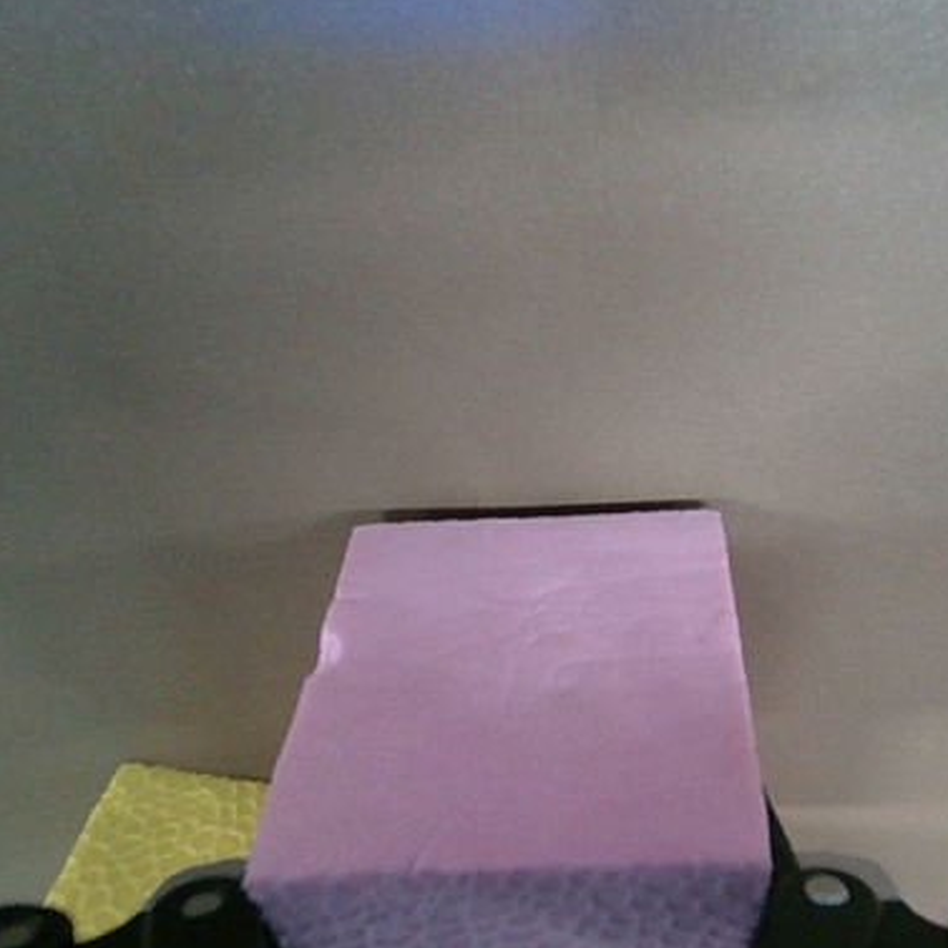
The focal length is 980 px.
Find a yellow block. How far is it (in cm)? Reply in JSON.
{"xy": [159, 823], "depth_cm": 17.9}
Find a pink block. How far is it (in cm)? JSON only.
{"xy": [516, 810], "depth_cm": 11.1}
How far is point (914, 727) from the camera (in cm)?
18.6
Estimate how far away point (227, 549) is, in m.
0.168
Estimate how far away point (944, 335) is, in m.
0.146
